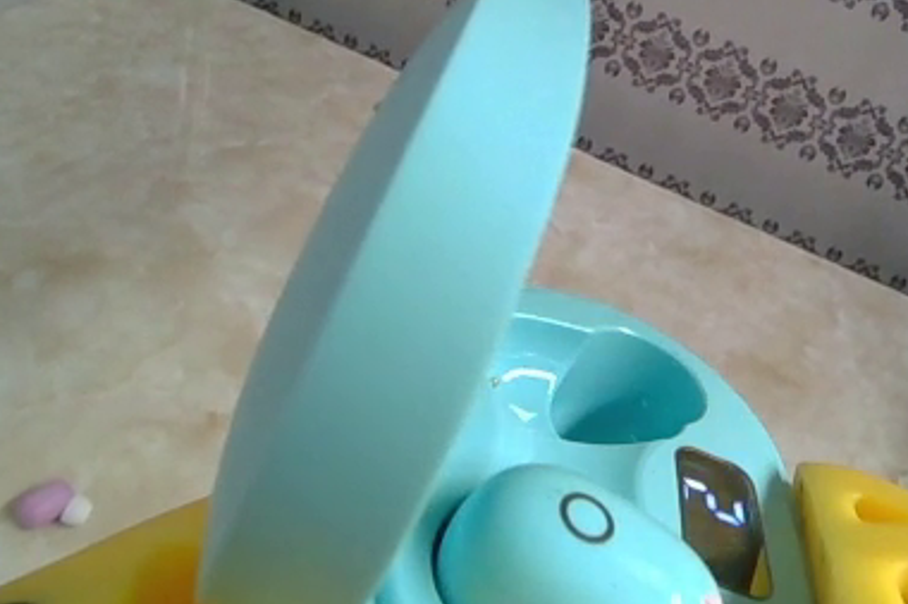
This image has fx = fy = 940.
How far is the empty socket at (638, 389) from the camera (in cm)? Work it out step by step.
True span ≈ 1.6 cm
Edge pixels: (555, 389), (703, 389)
Span in pixels = 703 - 555 = 148 px
Depth = focal length * true span / span in pixels = 940 * 1.6 / 148 = 10.2 cm
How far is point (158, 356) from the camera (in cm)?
46.6
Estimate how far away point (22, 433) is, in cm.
40.8
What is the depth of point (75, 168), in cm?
56.0
